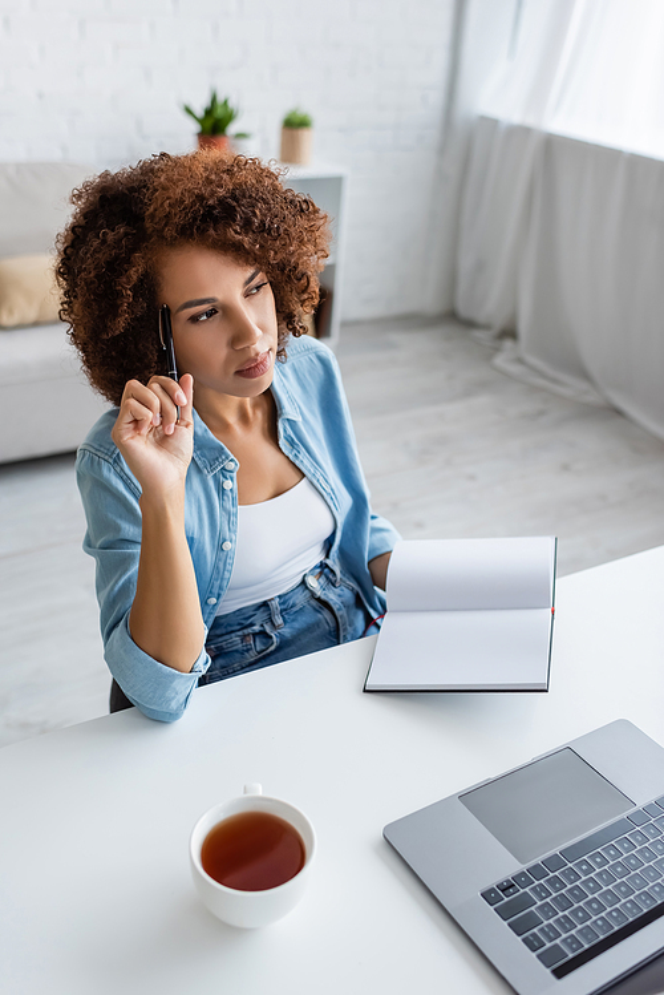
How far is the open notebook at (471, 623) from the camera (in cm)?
97.4
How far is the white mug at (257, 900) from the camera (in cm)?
62.1
